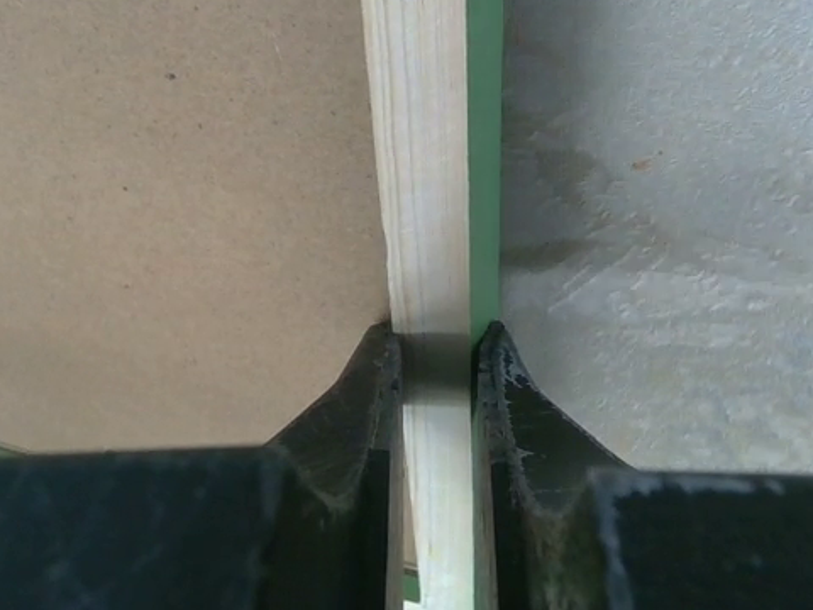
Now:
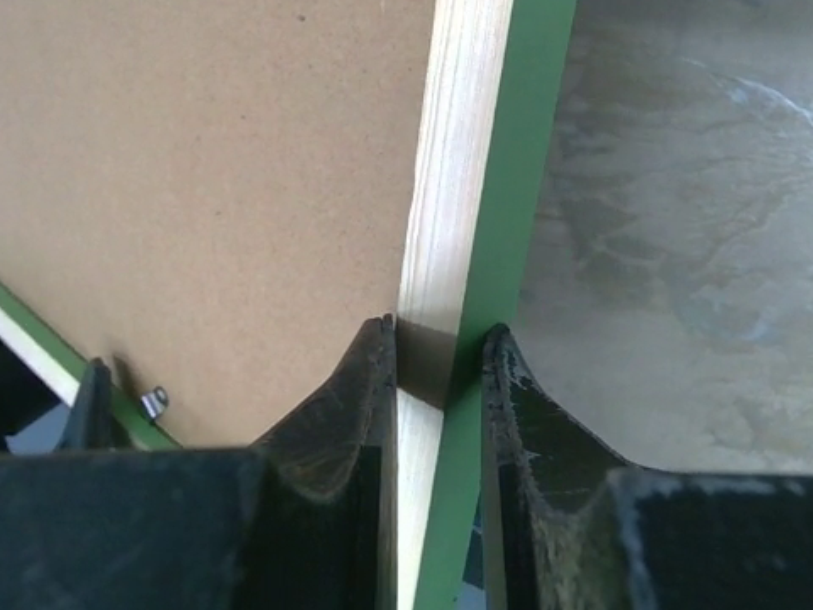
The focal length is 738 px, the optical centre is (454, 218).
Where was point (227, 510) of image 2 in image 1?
on the gripper
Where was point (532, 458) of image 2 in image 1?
on the gripper
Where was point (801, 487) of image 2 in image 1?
on the gripper
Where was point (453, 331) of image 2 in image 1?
moved
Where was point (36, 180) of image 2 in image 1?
out of view
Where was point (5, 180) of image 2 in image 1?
out of view
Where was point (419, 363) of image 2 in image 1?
on the gripper
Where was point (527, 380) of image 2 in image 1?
on the gripper
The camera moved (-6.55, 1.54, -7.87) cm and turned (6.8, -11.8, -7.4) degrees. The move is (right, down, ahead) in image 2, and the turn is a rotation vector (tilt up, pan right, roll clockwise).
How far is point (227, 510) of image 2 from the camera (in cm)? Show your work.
Same point in image 1: it moves with the camera, so can't triangulate
Depth by eye ≈ 3.2 cm
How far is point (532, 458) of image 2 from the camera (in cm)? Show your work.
Same point in image 1: it moves with the camera, so can't triangulate
Depth by eye ≈ 8.2 cm
